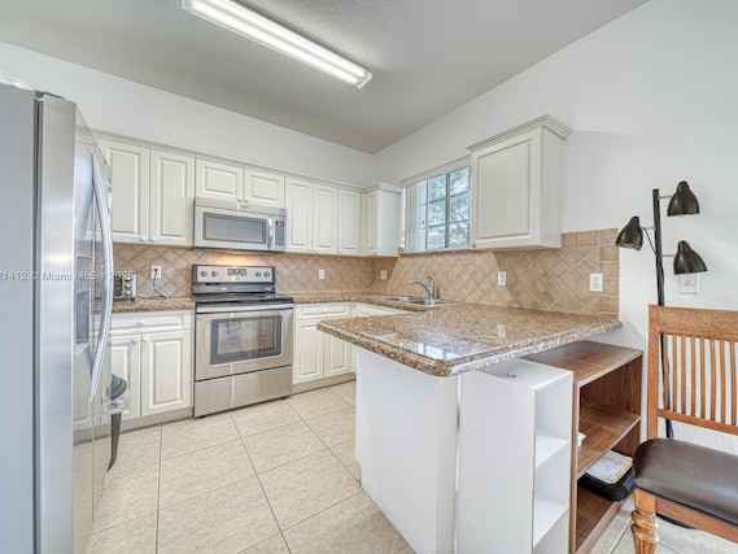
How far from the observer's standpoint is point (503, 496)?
100 cm

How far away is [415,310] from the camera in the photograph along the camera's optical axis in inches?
95.6

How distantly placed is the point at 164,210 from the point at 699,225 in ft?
11.9

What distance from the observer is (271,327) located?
275 cm

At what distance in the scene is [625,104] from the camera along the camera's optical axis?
67.3 inches

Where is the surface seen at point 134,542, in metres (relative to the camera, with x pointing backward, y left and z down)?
(-1.34, 1.01, 1.15)

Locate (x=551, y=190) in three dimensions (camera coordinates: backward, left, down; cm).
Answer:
(-191, -123, -58)

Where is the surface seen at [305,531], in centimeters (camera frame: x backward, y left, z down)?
(-137, 28, 117)

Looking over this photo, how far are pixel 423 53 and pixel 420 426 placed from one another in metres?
2.39

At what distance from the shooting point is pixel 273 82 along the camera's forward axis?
2516 millimetres

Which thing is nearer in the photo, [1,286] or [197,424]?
[1,286]

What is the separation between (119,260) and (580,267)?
141 inches

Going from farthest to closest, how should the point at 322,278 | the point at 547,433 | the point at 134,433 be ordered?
the point at 322,278
the point at 134,433
the point at 547,433

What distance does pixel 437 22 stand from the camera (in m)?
1.83

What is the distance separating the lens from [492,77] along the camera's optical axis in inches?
91.7

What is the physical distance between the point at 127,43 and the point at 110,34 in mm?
90

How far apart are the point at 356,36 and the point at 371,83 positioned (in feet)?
1.67

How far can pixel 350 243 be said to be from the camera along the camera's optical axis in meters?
3.56

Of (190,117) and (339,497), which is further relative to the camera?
(190,117)

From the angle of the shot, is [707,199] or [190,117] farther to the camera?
[190,117]

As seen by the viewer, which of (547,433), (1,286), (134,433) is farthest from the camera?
(134,433)

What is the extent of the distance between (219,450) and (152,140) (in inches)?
101

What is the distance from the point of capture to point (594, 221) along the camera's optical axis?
6.03 ft
